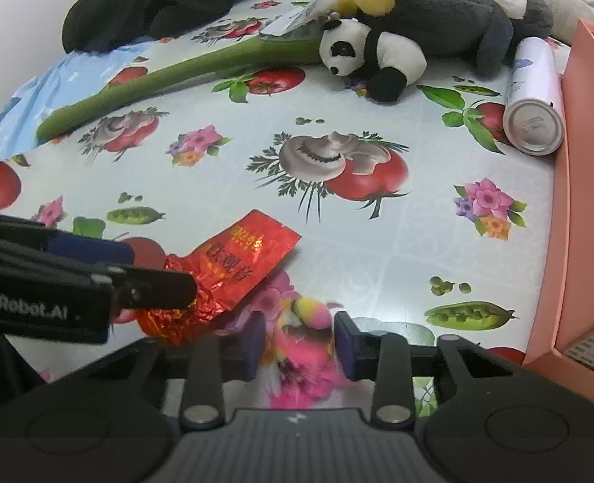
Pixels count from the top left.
The small pink feathered toy at (304,321) further away than the black cloth at (152,2)? (Y/N)
=> N
Depth to the surface at (492,266), please. I need it in centimeters.
=> 18
Compute the depth of the surface at (176,189) in camera coordinates. I need it in centimeters.
=> 26
Compare the depth of the surface at (302,113) and the surface at (200,210). Which is farther?
=> surface at (302,113)
If you stretched a string from the black cloth at (152,2) straight to the small pink feathered toy at (304,321), how long would it be (centimeters)?
=> 61
How far does the camera sit from the surface at (234,476) (centimeters)?
=> 4
How far does the camera sit from the surface at (236,298) (centimeters)?
=> 18
What distance is the surface at (407,153) from the camera at (centimeters)?
=> 25
